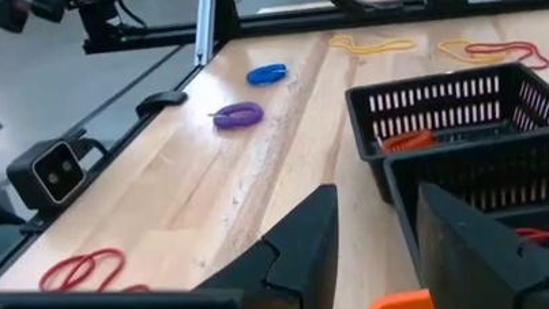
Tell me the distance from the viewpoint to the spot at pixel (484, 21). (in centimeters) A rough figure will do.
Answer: 61
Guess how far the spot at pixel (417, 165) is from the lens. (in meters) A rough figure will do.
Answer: 0.27
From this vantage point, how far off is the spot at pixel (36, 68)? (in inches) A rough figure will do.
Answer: 154
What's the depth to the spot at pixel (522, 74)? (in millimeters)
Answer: 341
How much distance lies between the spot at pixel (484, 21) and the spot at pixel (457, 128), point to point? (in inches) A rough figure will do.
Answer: 13
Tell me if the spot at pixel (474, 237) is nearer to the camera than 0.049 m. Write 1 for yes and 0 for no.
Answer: 0
